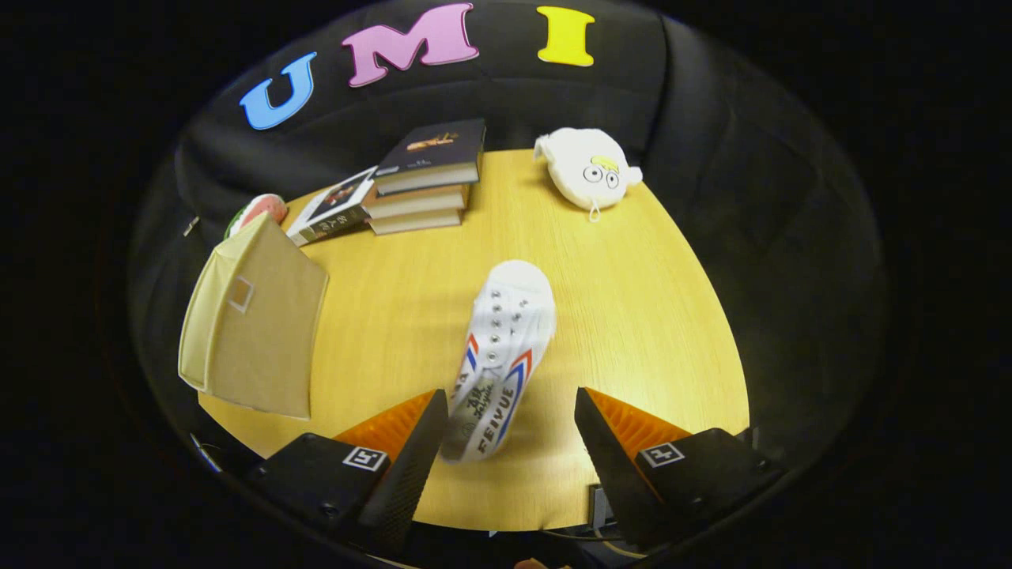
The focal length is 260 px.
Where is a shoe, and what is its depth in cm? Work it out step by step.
Location: (501, 359)
Opposite edges: (463, 356), (533, 373)
Size in pixels = √((533 - 463)² + (373 - 356)²) = 72 px
True size ≈ 6.9 cm
Depth = focal length × true size / size in pixels = 260 × 6.9 / 72 = 24.9 cm
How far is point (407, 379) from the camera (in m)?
0.271
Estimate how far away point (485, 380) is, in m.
0.223
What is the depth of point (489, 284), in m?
0.278
